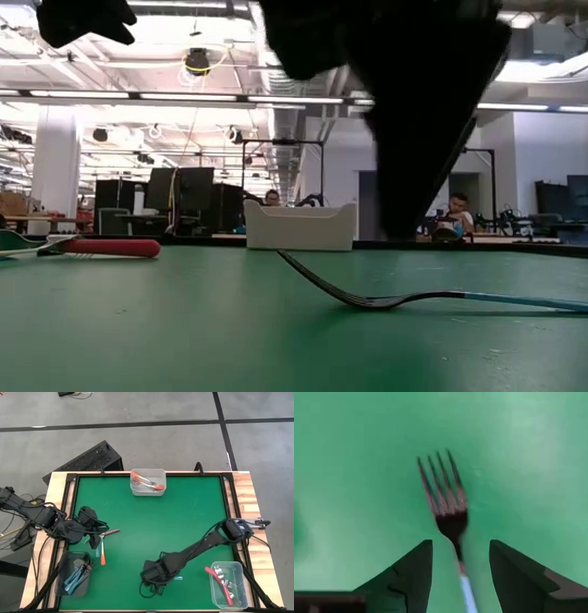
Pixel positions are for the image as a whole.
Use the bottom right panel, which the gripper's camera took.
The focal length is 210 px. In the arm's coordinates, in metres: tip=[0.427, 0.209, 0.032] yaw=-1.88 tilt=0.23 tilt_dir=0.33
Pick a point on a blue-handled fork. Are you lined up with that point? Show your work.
Blue-handled fork: pixel (445, 491)
Where the gripper would land: (464, 532)
Error right in the image: about -0.013 m
Error up in the image: about 0.026 m
Image right, in the arm's axes = (cos(yaw), sin(yaw)) = (cos(-1.88), sin(-1.88)) = (-0.304, -0.953)
Image up, in the arm's axes = (-sin(yaw), cos(yaw)) = (0.953, -0.304)
Move = error right * image right + error up * image up = -0.013 * (-0.304, -0.953) + 0.026 * (0.953, -0.304) = (0.029, 0.004) m
New position = tip + move = (0.427, 0.209) + (0.029, 0.004) = (0.456, 0.213) m
Distance to move = sqrt(0.029^2 + 0.004^2) = 0.029 m
Lined up (within 0.02 m)? 0.029 >= 0.02, so no
